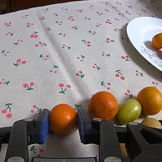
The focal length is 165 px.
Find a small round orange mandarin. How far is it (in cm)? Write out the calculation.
Location: (62, 118)
Opposite edges: (63, 103), (63, 135)
Apparent size = 135 − 103 = 32 px
Actual size ≈ 2.8 cm
Distance from the camera = focal length × actual size ÷ apparent size = 165 × 2.8 ÷ 32 = 14.4 cm
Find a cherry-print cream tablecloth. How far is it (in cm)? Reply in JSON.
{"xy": [20, 62], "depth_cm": 22.6}
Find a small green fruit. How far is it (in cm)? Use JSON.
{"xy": [129, 111], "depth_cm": 15.9}
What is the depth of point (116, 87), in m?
0.204
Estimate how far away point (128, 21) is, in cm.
32.9
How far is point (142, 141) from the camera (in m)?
0.069
